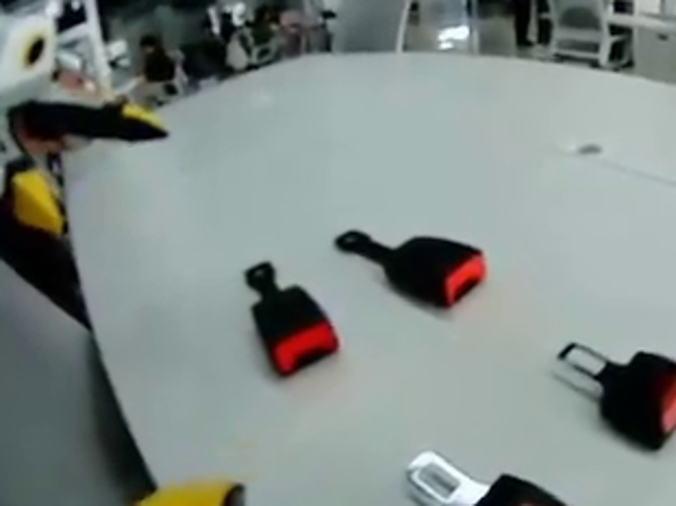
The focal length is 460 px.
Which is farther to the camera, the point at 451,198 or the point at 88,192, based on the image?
the point at 88,192

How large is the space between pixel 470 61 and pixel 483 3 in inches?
199.48

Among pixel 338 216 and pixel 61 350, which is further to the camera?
pixel 338 216

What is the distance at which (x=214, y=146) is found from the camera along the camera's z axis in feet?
2.919

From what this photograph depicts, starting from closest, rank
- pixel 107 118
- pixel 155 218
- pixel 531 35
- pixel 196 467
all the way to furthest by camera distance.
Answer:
pixel 196 467, pixel 107 118, pixel 155 218, pixel 531 35

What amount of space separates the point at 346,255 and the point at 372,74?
0.937m

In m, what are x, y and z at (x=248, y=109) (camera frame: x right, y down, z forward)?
(-0.241, -0.364, 1.131)

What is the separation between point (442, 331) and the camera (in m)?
0.317

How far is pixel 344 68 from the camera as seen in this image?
54.82 inches

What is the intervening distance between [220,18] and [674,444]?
6396mm

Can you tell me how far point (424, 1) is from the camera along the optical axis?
5.530 meters

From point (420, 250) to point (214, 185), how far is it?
425 mm

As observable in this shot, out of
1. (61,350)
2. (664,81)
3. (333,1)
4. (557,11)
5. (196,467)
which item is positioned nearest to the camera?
(196,467)

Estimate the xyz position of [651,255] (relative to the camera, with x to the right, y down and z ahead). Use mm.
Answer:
(271, -3, 336)

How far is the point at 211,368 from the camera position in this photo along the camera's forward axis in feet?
1.116

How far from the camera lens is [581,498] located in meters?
0.187

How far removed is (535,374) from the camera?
0.263 meters

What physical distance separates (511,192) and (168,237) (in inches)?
16.48

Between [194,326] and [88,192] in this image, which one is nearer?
[194,326]

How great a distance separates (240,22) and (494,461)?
6.122 meters

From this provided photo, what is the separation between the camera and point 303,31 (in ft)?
16.242

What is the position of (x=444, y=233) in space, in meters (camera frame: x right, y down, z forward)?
(0.100, -0.019, 0.427)

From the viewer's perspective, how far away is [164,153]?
0.954 m
